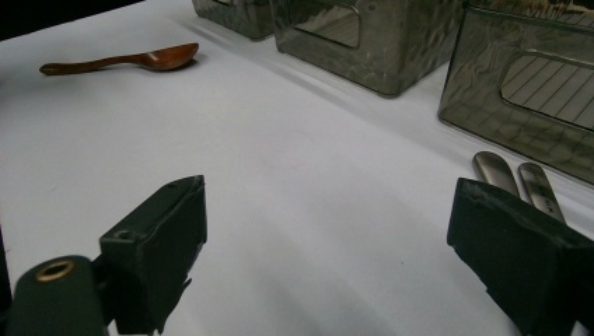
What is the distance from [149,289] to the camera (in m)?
0.063

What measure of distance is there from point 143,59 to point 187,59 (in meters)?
0.048

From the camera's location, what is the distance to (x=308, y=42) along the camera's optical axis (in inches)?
10.72

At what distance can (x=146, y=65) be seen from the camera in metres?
0.316

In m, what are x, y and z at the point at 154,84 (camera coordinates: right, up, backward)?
(-0.140, 0.084, -0.301)

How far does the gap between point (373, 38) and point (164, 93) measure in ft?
0.637

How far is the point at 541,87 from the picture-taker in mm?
231

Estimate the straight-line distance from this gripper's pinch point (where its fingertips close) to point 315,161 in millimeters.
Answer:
91

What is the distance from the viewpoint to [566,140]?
160 millimetres

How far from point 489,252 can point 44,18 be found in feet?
2.175

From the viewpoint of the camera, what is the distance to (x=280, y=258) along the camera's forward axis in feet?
0.518

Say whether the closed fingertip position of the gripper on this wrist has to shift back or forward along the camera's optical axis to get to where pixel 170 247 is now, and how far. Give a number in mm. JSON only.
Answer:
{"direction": "back", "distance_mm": 40}

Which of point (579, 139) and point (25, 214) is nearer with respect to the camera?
point (579, 139)

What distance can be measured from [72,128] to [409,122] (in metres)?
0.281

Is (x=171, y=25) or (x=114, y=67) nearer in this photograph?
(x=114, y=67)

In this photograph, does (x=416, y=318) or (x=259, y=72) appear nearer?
(x=416, y=318)

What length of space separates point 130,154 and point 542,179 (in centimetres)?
26.9

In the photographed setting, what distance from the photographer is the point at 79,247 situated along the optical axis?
0.178 m

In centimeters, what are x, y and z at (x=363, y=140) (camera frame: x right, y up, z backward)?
(4.7, 1.9, -21.0)

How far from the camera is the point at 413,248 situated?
15.3 cm

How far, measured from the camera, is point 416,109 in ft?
0.739

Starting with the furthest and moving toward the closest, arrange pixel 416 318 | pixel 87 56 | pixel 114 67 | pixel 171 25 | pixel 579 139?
pixel 171 25
pixel 87 56
pixel 114 67
pixel 579 139
pixel 416 318

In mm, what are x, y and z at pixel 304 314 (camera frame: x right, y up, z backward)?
(4, -66, -138)

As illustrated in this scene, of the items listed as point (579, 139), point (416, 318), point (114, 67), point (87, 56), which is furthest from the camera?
point (87, 56)

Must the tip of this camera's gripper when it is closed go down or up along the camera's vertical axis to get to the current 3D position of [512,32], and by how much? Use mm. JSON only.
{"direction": "up", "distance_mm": 78}

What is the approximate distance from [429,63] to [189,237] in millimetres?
240

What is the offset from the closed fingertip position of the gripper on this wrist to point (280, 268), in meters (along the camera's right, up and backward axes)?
(-0.017, -0.042, -0.042)
